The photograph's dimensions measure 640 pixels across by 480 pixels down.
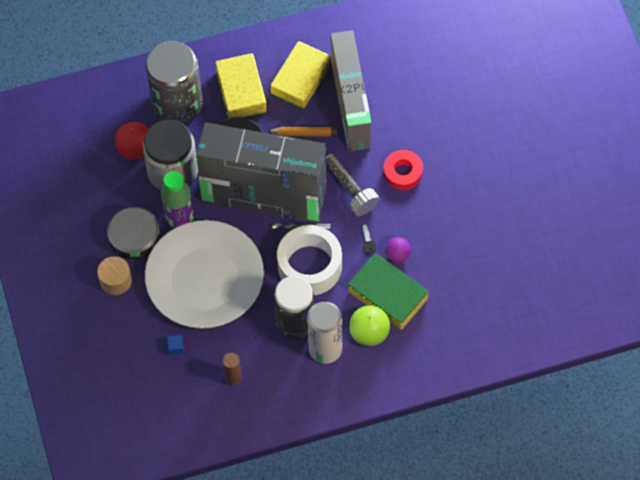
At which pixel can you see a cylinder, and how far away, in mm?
(232,369), 3361 mm

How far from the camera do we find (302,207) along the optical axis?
138.04 inches

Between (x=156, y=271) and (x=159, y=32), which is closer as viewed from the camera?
(x=156, y=271)

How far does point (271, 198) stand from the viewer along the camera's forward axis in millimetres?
3500

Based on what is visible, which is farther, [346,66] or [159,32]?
[159,32]

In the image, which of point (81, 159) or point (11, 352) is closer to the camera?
point (81, 159)

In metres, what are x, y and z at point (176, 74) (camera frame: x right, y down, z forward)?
(-0.237, -0.273, 3.512)

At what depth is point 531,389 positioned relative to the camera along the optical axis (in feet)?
14.34

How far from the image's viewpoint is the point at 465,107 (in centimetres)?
364.1

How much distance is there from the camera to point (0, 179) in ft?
11.79

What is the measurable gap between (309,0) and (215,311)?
4.848ft

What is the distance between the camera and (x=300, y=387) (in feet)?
11.22

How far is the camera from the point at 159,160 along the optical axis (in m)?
3.48

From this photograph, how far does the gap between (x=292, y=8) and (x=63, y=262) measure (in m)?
1.42

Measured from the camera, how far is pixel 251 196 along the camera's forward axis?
3.51 m

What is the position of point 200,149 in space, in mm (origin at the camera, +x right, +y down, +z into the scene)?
(-192, -146, 3422)

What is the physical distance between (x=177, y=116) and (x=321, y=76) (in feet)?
0.85

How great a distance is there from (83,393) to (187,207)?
0.35m
